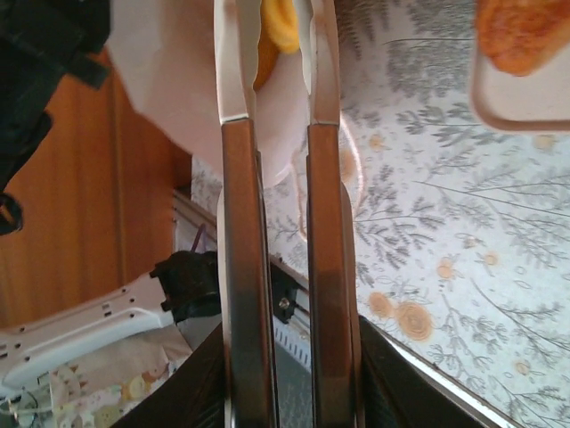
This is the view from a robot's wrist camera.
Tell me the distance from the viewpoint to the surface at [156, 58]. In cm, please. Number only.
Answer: 25.4
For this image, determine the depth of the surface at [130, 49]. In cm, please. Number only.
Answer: 23.8
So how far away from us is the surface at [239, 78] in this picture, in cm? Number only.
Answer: 8.2
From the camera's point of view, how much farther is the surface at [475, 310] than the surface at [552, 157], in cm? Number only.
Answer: 5.7
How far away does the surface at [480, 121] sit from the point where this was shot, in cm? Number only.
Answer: 26.5
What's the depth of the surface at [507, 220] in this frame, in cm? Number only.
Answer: 26.9
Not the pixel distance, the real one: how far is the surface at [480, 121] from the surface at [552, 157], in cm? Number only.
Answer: 5.4
